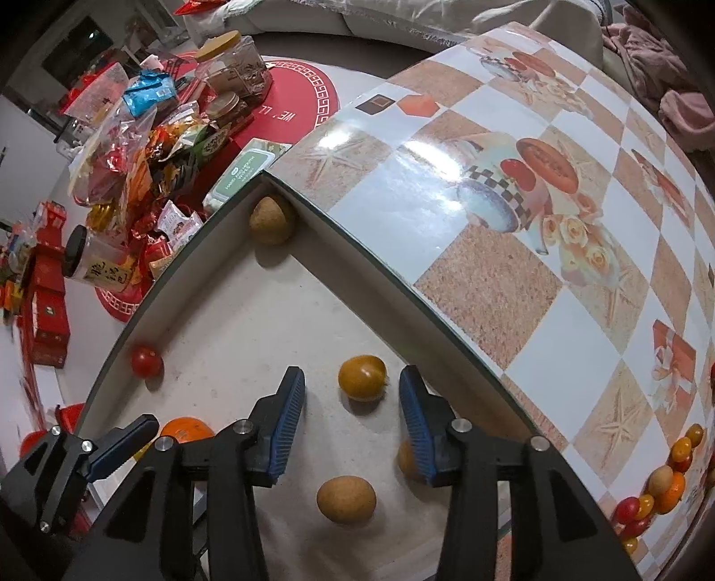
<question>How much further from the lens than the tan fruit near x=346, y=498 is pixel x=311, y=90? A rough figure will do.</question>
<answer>349 mm</answer>
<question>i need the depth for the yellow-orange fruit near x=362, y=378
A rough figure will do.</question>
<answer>112 mm</answer>
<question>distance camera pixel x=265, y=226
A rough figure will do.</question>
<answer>134 mm</answer>
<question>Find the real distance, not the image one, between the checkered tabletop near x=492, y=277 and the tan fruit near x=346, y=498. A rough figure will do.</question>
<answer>128 mm</answer>
